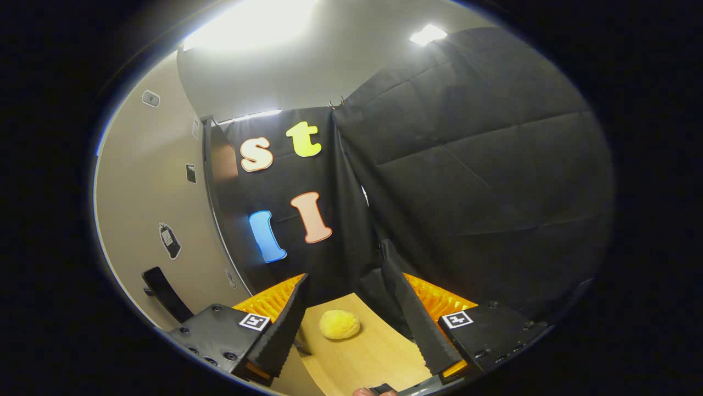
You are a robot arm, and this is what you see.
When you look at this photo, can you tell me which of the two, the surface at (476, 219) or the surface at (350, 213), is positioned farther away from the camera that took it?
Looks like the surface at (350, 213).
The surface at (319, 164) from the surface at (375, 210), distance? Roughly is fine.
Close to 47 centimetres.
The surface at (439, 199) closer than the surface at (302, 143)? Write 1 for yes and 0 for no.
1
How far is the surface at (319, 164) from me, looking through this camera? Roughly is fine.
107 centimetres, roughly.
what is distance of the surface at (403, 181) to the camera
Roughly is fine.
The surface at (403, 181) sits about 75 centimetres away.
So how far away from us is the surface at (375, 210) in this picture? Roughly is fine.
I'd estimate 100 centimetres.
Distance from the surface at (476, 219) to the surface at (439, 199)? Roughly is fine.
Looks like 17 centimetres.
